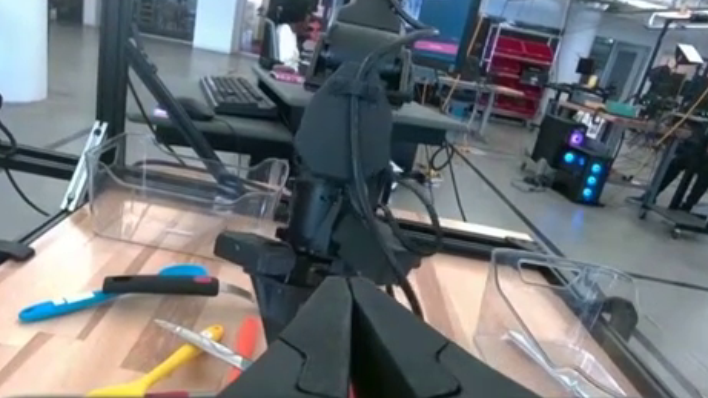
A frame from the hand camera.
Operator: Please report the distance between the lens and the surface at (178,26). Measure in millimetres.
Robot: around 4455 millimetres
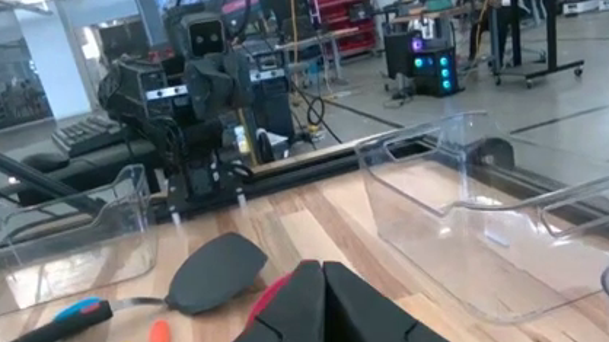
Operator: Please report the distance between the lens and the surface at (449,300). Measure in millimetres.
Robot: around 418 millimetres
